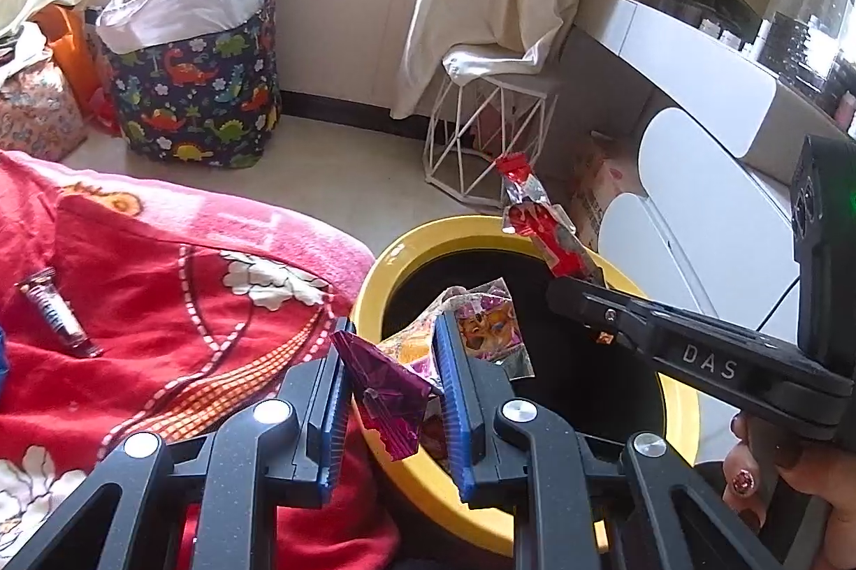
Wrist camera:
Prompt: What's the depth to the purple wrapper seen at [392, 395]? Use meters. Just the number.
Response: 0.100

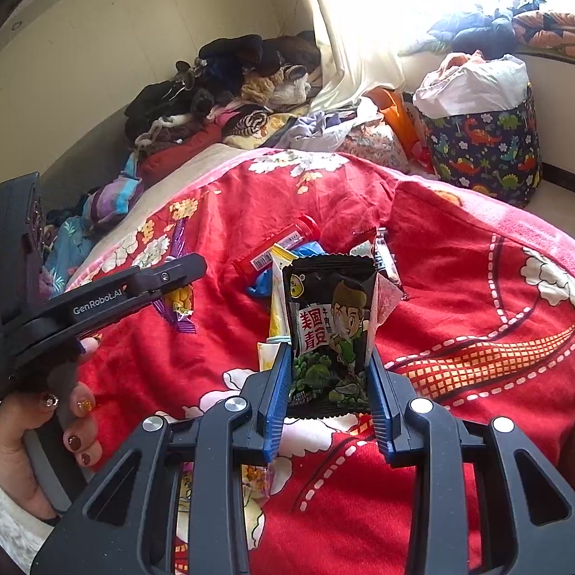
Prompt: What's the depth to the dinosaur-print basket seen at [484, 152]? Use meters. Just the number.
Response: 0.839

